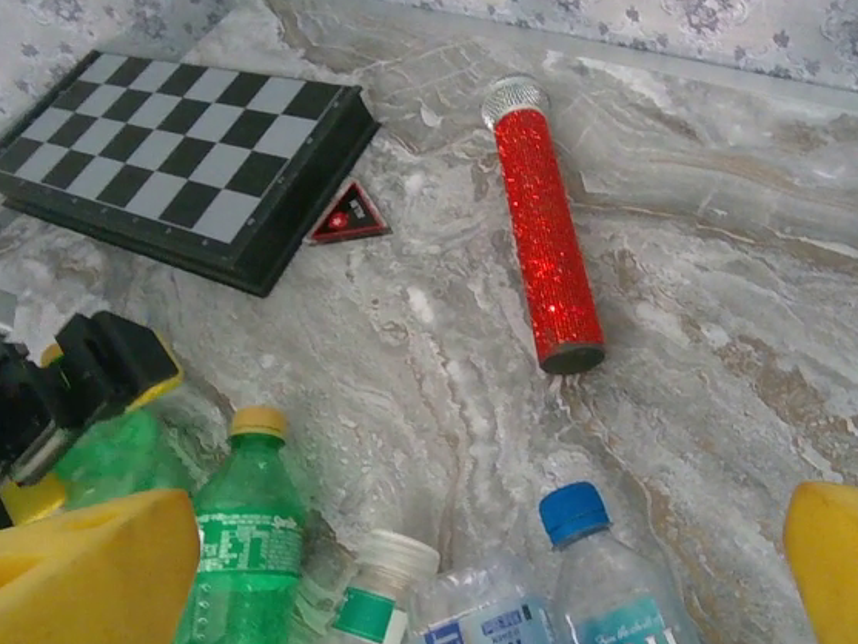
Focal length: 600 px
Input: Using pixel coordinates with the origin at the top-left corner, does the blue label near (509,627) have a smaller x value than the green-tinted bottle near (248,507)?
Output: no
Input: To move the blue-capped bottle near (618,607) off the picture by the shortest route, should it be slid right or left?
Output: right
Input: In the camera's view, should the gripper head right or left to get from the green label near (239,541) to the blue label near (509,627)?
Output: right
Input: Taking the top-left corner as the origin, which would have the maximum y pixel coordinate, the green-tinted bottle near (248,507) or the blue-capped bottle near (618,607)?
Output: the blue-capped bottle
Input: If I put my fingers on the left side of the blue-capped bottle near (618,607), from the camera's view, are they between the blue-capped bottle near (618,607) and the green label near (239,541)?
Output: yes
